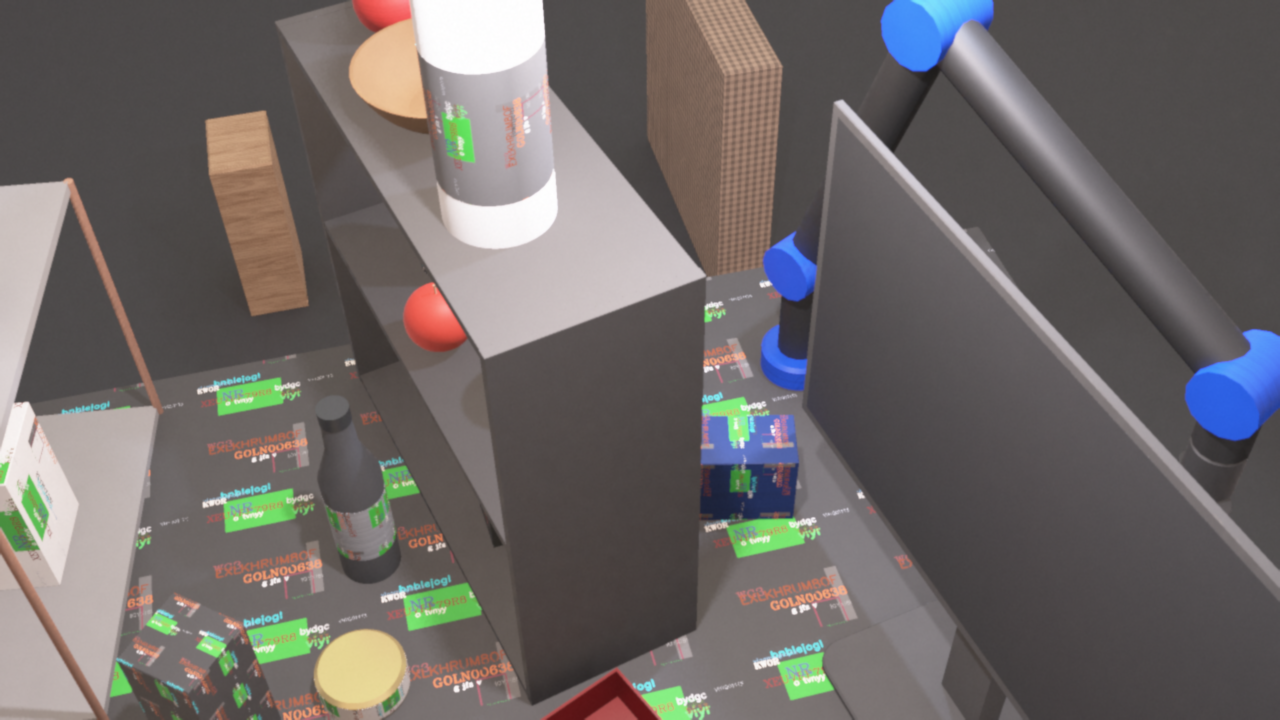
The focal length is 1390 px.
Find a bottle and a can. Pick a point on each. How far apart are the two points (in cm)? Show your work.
Bottle: at (355, 497), depth ≈ 129.4 cm
Can: at (362, 675), depth ≈ 128.0 cm
Difference in the image plane ≈ 16.2 cm
Depth difference = 129.4 - 128.0 = 1.4 cm
Total distance = sqrt(difference in the image plane^2 + depth difference^2) = sqrt(16.2^2 + 1.4^2) = 16.3 cm
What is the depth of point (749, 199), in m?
2.64
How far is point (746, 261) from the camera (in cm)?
275.7
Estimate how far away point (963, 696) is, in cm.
125.7
